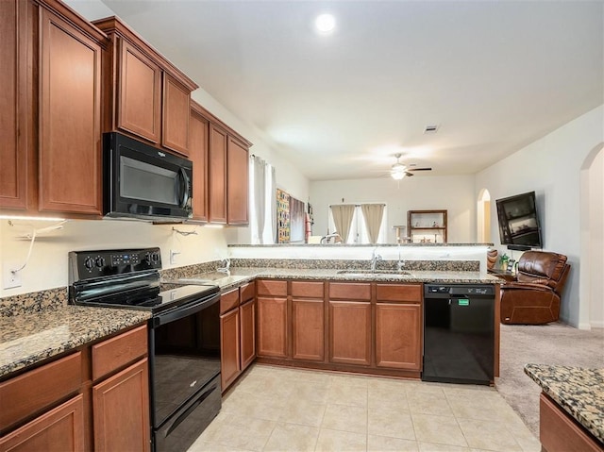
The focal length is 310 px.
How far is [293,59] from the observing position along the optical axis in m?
2.59

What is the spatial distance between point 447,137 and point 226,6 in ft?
12.5

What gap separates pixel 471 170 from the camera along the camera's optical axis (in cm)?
732

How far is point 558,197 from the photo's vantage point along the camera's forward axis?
14.9 ft

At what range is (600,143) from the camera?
3707 mm

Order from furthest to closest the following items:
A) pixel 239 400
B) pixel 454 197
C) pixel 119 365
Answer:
pixel 454 197
pixel 239 400
pixel 119 365

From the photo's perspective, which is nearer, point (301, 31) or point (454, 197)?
point (301, 31)

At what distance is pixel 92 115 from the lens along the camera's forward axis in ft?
5.23

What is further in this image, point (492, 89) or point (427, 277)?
point (492, 89)

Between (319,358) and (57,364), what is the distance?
216 centimetres

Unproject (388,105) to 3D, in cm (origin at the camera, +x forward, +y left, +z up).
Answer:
(353, -97, 136)

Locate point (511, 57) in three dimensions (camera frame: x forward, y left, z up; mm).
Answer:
(2576, -1719, 1383)

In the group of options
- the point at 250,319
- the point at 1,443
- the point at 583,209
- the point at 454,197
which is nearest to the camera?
the point at 1,443

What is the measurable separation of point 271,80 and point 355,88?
0.84 meters

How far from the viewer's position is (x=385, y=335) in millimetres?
2742

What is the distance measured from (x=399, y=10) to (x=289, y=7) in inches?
28.1

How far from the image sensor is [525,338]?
3824 mm

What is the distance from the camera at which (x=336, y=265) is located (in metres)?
3.36

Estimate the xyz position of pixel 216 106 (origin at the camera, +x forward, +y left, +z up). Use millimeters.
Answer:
(3402, 923, 1296)

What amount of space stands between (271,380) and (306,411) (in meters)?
0.55

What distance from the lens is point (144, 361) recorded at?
158 centimetres

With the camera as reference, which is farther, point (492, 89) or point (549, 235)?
point (549, 235)

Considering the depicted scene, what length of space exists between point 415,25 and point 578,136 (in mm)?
3340
